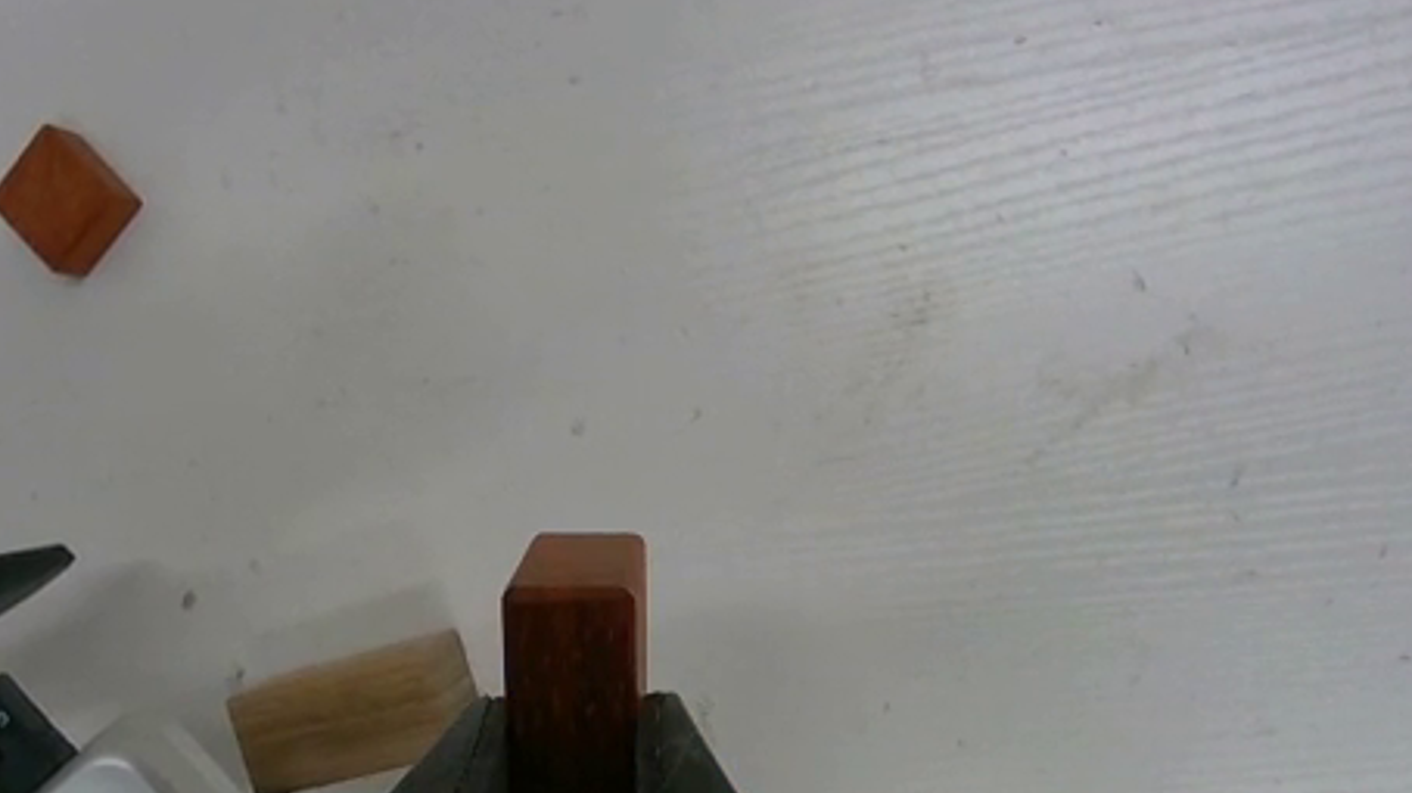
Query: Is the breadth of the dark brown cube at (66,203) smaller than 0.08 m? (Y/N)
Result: Y
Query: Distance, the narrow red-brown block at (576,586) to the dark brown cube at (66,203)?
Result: 0.273 m
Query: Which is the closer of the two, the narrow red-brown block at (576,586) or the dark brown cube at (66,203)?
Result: the narrow red-brown block
